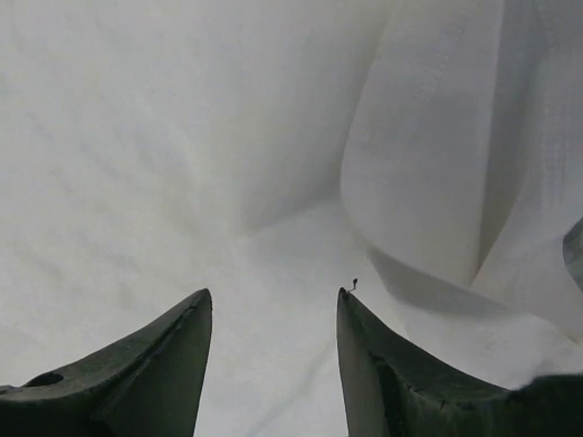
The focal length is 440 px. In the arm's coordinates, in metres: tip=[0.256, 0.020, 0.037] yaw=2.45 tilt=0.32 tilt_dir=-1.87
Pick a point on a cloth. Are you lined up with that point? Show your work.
Cloth: pixel (134, 148)
Going straight down, the gripper lands at: (283, 257)
Offset right in the picture ≈ -0.052 m
Offset up in the picture ≈ 0.043 m
Picture right, in the arm's axes = (cos(yaw), sin(yaw)) = (cos(2.45), sin(2.45)) = (-0.770, 0.638)
Picture up, in the arm's axes = (-sin(yaw), cos(yaw)) = (-0.638, -0.770)
Move = offset right × picture right + offset up × picture up = -0.052 × (-0.770, 0.638) + 0.043 × (-0.638, -0.770) = (0.013, -0.066) m
New position = tip + move = (0.256, 0.020) + (0.013, -0.066) = (0.269, -0.046) m
Length of the move = √(0.013² + (-0.066)²) = 0.067 m
Lined up (within 0.02 m)? 0.067 ≥ 0.02, so no
